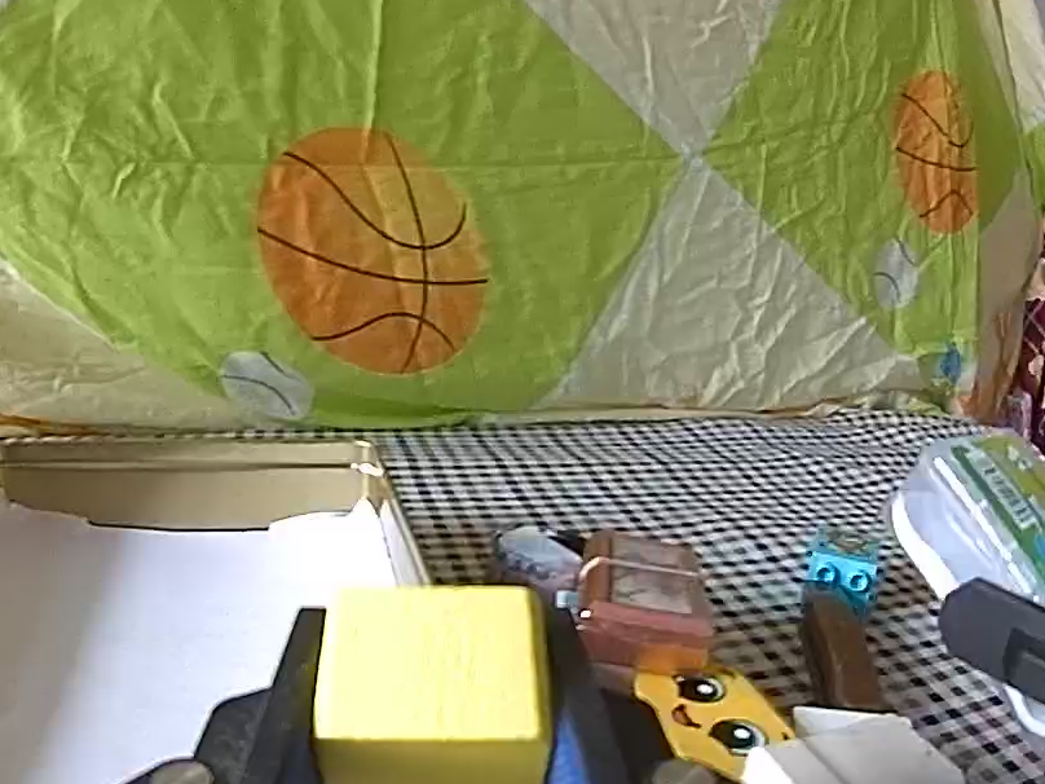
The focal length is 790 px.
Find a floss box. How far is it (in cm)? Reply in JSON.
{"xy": [1037, 545], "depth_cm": 13.6}
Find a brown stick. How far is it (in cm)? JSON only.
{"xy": [837, 648], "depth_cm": 25.0}
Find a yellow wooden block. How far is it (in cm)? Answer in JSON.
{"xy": [432, 703], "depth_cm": 9.2}
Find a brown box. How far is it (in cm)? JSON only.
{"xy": [643, 603], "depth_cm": 23.1}
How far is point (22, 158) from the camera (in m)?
0.415
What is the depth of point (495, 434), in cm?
56.7
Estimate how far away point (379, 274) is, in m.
0.498
